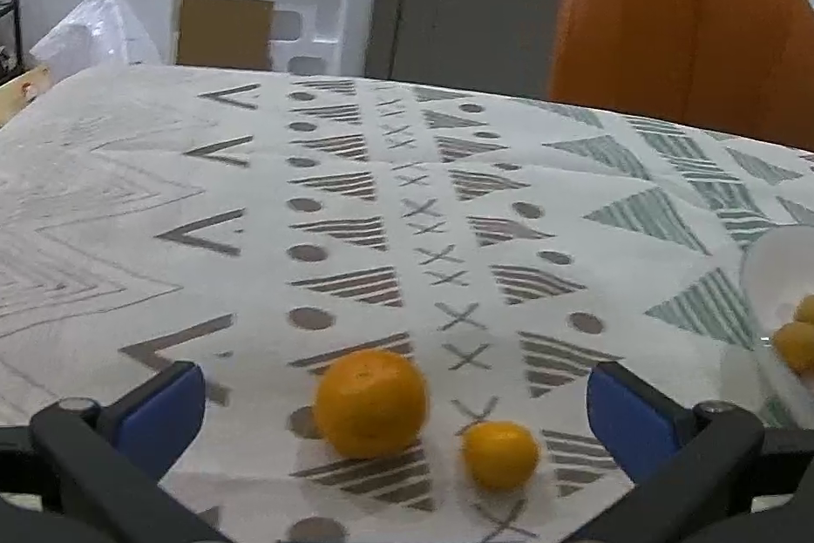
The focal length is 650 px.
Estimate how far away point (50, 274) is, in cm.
25.9
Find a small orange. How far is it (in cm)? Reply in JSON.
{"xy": [369, 397], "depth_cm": 20.2}
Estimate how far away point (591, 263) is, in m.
0.33
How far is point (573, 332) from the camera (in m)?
0.28
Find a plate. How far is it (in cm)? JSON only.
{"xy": [786, 264], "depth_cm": 31.2}
